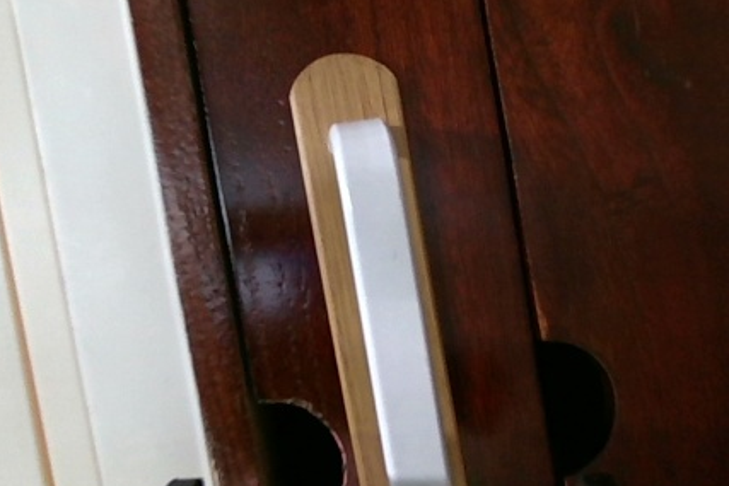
### Say the move that gets the fingers lined up with the handle @ (398,372). Reply in plain English.
0.4 cm to the right and 2.6 cm up, roughly.

### What's the range from the camera to the handle @ (398,372)? Reply in plain English.
14.9 cm from the camera.

